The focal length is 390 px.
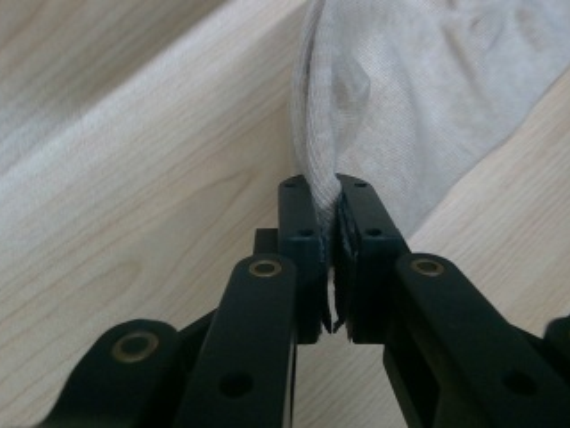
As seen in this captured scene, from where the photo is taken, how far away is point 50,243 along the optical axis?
125 mm

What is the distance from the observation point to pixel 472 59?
140 mm

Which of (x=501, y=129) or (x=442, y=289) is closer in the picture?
(x=442, y=289)

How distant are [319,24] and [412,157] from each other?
2.08 inches

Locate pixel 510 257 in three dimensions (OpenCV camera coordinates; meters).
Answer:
(0.089, 0.017, 0.150)

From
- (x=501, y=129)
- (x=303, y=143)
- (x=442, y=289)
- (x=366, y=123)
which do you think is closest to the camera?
(x=442, y=289)

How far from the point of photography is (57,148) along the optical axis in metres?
0.126

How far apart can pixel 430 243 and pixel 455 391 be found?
9.7 cm

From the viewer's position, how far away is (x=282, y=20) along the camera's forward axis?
137 millimetres

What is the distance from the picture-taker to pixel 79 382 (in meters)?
0.053

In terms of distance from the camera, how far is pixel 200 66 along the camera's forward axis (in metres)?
0.133

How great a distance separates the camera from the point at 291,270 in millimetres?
75

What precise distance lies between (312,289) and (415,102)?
84mm

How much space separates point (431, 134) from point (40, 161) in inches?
5.19

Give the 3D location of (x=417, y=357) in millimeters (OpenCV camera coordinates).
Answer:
(25, 27, 71)

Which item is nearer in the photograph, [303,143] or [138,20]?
[303,143]

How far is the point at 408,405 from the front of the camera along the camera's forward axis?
0.070 m

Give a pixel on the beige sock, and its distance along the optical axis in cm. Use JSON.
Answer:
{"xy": [415, 98], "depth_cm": 13.3}
